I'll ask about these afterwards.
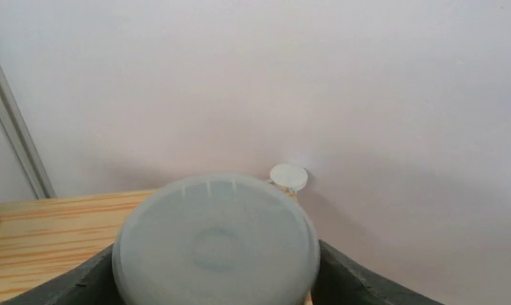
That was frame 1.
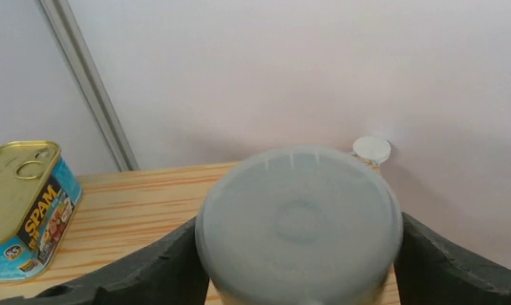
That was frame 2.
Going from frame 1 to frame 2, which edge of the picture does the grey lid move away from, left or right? Left.
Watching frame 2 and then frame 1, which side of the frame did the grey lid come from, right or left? Right.
